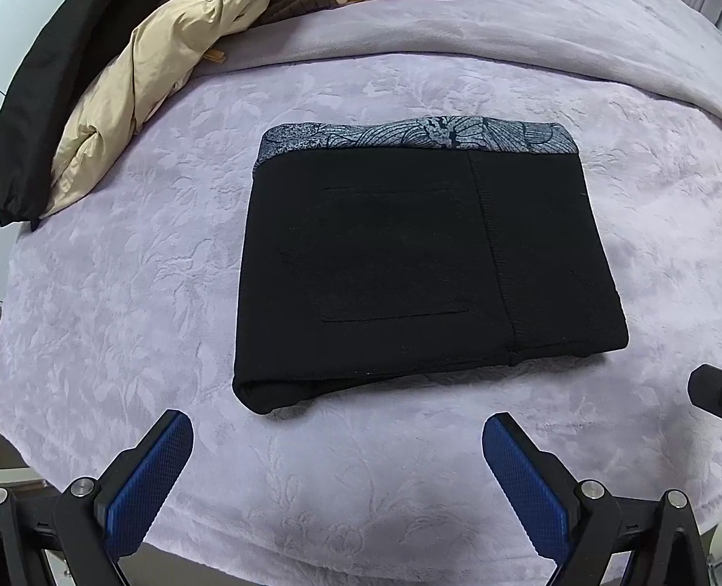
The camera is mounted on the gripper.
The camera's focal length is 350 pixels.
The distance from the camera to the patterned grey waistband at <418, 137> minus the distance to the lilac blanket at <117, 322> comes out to -5.7 cm.
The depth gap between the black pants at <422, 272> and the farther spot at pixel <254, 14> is 12.1 cm.
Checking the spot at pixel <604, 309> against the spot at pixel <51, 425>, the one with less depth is the spot at pixel <604, 309>.
